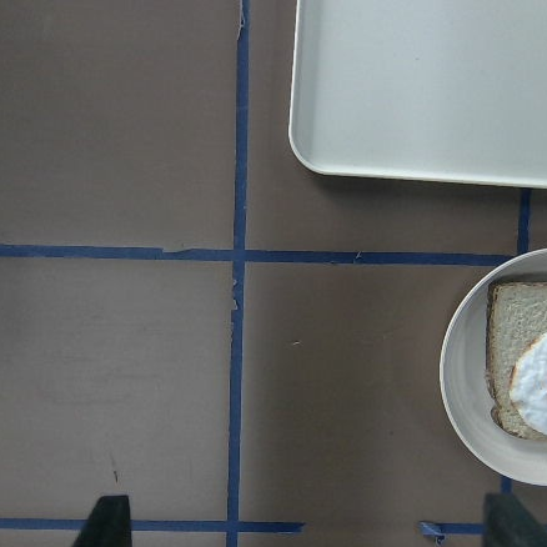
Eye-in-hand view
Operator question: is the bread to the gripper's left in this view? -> No.
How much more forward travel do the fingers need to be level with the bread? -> 31.8 cm.
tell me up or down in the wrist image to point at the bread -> Up.
